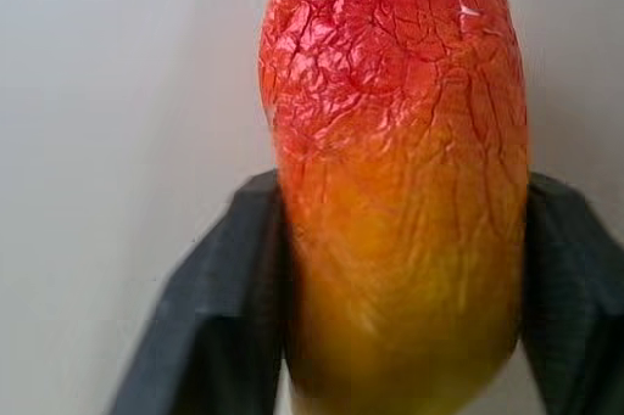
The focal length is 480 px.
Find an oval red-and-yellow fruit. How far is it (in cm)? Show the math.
Location: (393, 83)
Edge pixels: (278, 164), (526, 140)
Apparent span = √((526 − 278)² + (164 − 140)²) = 249 px
Physical span ≈ 3.9 cm
Depth = focal length × physical span / apparent span = 480 × 3.9 / 249 = 7.5 cm
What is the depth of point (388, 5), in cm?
7.7
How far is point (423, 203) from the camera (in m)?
0.065
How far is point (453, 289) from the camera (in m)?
0.064
